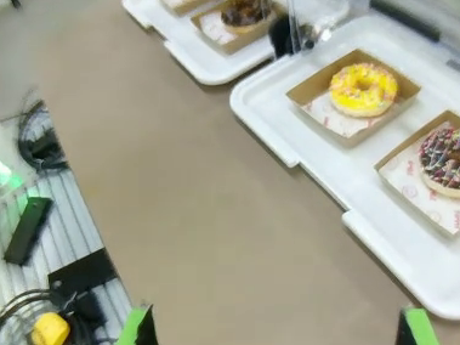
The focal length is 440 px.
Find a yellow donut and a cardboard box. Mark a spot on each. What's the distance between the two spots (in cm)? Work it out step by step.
Yellow donut: pixel (364, 89), depth ≈ 59.0 cm
Cardboard box: pixel (447, 214), depth ≈ 47.9 cm
Gap in the image plane ≈ 18.4 cm
Depth gap = 59.0 - 47.9 = 11.1 cm
Total distance = sqrt(gap in the image plane^2 + depth gap^2) = sqrt(18.4^2 + 11.1^2) = 21.5 cm
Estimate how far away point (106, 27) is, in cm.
90.3
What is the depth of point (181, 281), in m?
0.514
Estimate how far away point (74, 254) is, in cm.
75.1
